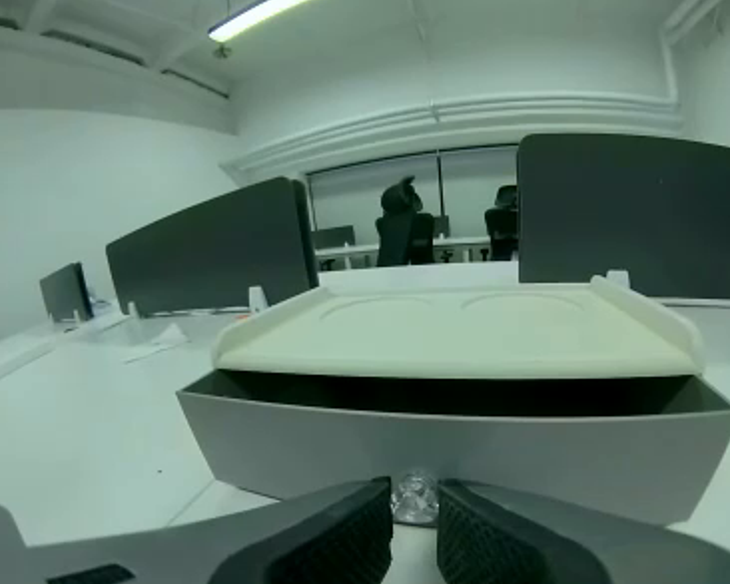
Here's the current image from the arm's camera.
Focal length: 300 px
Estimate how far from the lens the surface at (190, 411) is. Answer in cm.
14.0 cm
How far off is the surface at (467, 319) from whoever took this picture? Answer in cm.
15.3 cm
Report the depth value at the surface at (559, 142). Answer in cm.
33.5 cm
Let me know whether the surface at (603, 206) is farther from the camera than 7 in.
yes
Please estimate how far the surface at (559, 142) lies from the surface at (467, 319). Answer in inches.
13.7 in
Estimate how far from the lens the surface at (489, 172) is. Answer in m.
3.185 m
